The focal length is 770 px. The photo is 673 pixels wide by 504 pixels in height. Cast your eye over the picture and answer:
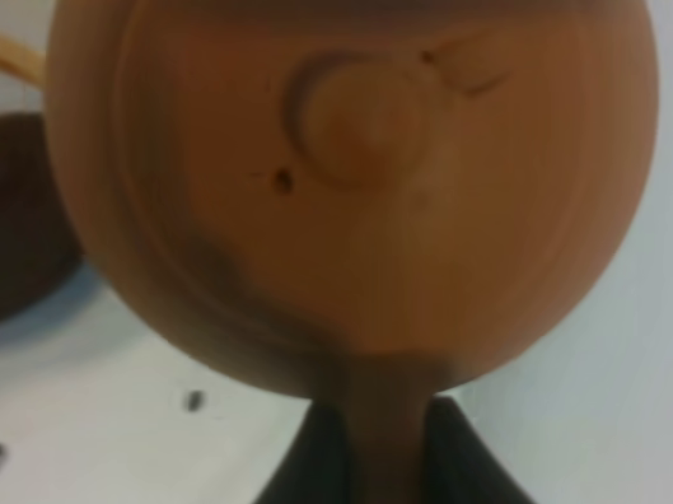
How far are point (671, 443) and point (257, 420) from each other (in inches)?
8.28

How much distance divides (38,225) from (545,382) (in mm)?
284

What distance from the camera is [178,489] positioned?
282 mm

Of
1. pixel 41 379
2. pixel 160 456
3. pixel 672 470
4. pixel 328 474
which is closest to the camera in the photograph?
pixel 328 474

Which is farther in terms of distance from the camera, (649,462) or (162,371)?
(649,462)

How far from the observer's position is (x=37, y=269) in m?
0.202

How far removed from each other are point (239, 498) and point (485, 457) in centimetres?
23.3

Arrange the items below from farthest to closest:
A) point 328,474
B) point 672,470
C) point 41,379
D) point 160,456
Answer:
1. point 672,470
2. point 160,456
3. point 41,379
4. point 328,474

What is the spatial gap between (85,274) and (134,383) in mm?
46

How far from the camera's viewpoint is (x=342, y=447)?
100mm

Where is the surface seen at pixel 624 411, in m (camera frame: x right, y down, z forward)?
(0.142, 0.079, 0.386)

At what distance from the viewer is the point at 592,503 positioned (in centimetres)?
39.8

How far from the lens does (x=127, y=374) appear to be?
0.243m

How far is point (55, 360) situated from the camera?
0.724ft

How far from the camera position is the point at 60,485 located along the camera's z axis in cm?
23.9

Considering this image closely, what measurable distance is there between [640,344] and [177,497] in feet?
0.754

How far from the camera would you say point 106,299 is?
0.742ft

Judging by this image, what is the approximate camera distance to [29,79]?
0.598 ft

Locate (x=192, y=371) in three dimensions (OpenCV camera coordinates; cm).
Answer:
(-4.8, 4.0, 26.4)

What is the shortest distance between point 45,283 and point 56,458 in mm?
60

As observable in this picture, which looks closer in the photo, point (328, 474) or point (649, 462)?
point (328, 474)

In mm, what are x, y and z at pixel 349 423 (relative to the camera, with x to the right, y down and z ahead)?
(2, 23, 107)

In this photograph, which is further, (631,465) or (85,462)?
(631,465)
